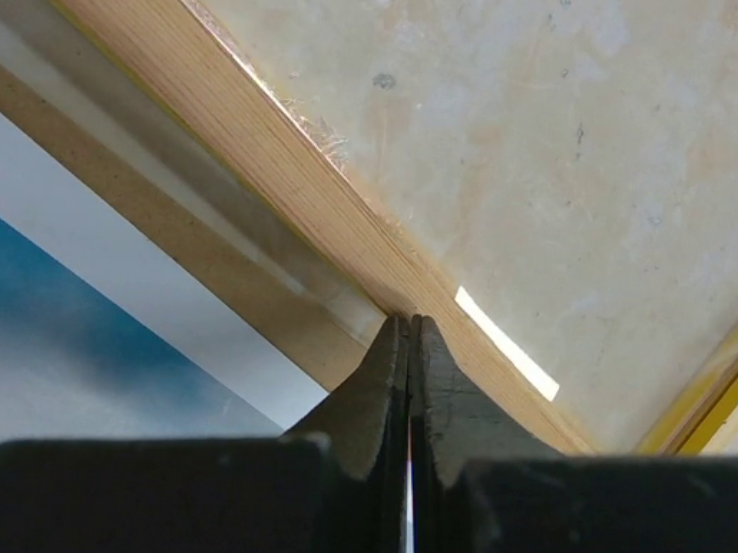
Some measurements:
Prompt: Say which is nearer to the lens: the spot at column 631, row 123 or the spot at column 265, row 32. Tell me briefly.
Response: I'd say the spot at column 265, row 32.

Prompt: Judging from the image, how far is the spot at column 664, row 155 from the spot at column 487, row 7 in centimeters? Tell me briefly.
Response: Approximately 8.9 cm.

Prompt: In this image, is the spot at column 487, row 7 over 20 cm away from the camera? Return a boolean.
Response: false

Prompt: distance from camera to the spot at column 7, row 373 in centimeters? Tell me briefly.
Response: Roughly 13.1 cm.

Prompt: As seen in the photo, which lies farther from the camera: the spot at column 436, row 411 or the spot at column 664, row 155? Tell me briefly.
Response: The spot at column 664, row 155, by depth.

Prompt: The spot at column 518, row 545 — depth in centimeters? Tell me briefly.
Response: Looks like 3.0 cm.

